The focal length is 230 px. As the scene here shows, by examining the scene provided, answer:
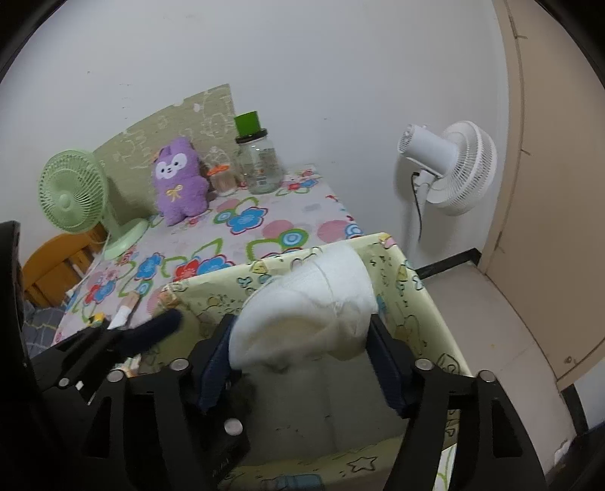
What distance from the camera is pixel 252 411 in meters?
0.169

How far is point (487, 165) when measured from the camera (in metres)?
0.386

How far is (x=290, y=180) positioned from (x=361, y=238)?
0.412 meters

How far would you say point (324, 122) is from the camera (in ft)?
1.845

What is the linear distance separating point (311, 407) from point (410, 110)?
78.0cm

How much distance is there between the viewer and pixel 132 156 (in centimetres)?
49.2

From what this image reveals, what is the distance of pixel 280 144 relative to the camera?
0.583 metres

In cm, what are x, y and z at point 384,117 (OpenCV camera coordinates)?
(25.1, -42.3, 56.9)

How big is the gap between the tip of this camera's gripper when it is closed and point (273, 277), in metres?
0.061

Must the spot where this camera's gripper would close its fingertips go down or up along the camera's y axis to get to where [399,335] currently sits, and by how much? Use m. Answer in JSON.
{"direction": "down", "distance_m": 0.020}

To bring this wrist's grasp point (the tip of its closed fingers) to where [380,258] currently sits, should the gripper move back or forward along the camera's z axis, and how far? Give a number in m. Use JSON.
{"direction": "forward", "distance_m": 0.050}

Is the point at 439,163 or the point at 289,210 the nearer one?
the point at 289,210

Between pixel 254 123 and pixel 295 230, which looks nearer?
pixel 295 230

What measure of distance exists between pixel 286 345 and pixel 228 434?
1.88 inches

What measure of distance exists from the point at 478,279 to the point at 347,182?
3.166 feet

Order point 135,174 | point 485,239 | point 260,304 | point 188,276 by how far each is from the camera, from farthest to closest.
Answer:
point 485,239
point 135,174
point 188,276
point 260,304

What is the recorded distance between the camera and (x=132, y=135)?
1.497 ft

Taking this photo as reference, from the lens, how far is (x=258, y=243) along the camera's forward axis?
1.211 feet

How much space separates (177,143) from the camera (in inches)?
19.34

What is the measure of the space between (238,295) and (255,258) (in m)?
0.161

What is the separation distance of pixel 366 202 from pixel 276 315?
0.720 meters

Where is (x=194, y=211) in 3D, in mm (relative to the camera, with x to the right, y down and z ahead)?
(-251, -112, 502)

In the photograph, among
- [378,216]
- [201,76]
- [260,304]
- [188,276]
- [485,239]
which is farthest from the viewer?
[485,239]

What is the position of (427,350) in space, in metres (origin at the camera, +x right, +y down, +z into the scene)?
(0.075, 0.054, 0.116)

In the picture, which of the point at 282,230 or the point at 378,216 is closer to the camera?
the point at 282,230

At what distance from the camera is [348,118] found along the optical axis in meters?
0.563

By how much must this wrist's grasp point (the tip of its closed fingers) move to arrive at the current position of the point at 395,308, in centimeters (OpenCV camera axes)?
(6.9, 0.0, 3.0)
